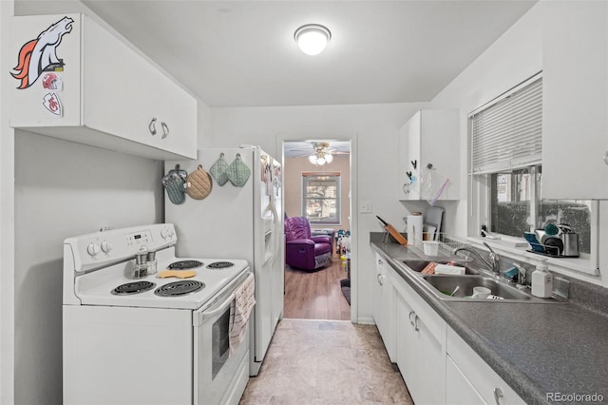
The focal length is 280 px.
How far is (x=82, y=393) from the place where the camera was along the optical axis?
125 centimetres

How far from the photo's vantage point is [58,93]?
104cm

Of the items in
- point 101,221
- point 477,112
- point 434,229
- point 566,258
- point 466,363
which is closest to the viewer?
point 466,363

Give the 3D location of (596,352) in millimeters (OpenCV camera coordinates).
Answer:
(872, 446, 840)

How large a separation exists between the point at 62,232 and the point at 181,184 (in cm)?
81

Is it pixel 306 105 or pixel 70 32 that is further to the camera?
pixel 306 105

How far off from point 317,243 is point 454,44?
4056 mm

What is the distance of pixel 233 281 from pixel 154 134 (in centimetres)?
92

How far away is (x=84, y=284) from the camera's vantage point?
1.29 m

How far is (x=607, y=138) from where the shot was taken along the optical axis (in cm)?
79

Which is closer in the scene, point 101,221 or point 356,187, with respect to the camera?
point 101,221

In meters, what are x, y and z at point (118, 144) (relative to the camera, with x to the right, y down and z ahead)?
(-0.97, -0.30, 1.47)

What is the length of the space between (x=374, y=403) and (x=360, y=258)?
136 centimetres

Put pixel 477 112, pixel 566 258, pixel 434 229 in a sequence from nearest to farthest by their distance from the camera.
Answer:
pixel 566 258 < pixel 477 112 < pixel 434 229

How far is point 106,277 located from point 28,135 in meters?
0.72

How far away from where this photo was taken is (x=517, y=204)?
179cm

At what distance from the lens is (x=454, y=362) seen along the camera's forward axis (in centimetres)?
112

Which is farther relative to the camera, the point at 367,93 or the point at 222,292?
the point at 367,93

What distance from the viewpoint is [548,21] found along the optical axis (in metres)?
0.98

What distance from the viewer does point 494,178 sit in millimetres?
2047

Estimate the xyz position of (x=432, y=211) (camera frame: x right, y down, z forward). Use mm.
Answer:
(1250, 88, 2732)

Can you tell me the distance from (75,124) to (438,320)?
5.51ft

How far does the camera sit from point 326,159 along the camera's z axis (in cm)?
523
